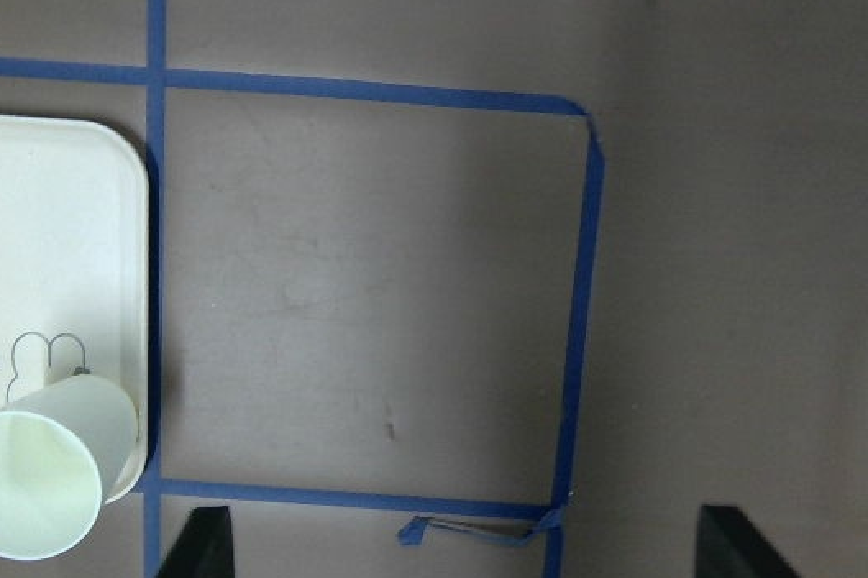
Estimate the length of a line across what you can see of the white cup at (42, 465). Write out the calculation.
Real size ≈ 7.6 cm
Opposite edges: (14, 403), (78, 542)
Apparent size = √((78 − 14)² + (542 − 403)²) = 153 px
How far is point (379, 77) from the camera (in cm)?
40.7
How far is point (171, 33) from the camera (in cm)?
40.4
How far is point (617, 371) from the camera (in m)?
0.43
